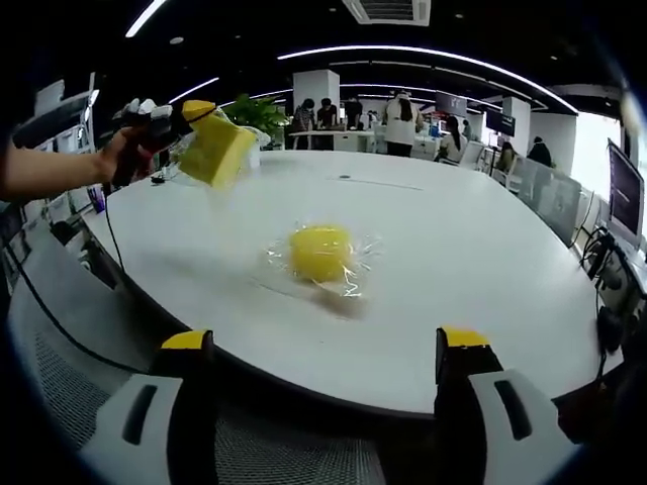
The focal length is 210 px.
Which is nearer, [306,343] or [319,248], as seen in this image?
[306,343]

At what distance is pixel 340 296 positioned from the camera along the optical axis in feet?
0.779

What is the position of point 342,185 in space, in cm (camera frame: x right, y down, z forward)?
(4.7, -15.1, 59.2)

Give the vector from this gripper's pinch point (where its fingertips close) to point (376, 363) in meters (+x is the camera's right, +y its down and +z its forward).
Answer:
(0.034, 0.056, 0.035)

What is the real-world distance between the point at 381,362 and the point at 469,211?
44.9 centimetres

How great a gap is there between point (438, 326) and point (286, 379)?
0.159 m

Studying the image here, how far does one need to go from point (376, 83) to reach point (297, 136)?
3.678 meters

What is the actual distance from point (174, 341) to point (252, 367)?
107 mm

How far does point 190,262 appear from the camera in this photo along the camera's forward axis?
0.293 meters

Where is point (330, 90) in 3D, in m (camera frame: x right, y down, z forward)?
(0.118, -3.916, 4.644)

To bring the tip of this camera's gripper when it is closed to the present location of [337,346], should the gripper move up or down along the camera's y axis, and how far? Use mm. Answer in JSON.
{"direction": "down", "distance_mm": 45}

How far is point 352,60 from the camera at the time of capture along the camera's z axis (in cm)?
380.3

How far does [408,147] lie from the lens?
243.9 cm

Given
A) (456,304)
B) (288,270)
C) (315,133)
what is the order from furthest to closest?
(315,133) > (288,270) > (456,304)

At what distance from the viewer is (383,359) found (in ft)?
0.545

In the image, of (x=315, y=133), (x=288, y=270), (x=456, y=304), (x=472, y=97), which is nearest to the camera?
(x=456, y=304)

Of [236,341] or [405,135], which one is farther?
[405,135]

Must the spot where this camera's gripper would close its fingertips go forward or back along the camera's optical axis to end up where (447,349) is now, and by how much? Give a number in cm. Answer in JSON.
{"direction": "back", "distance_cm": 5.4}

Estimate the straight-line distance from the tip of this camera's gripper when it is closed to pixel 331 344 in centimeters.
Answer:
7.2

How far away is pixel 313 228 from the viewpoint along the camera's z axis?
291 mm

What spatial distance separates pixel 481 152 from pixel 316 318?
2970mm

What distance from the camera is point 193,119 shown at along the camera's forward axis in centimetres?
21.7

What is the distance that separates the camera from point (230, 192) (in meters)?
0.583

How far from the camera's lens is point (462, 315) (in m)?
0.196

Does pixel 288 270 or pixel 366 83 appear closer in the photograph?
pixel 288 270

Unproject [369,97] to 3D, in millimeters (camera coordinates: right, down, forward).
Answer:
(1310, -4217, 5259)

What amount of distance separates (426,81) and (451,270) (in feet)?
22.240
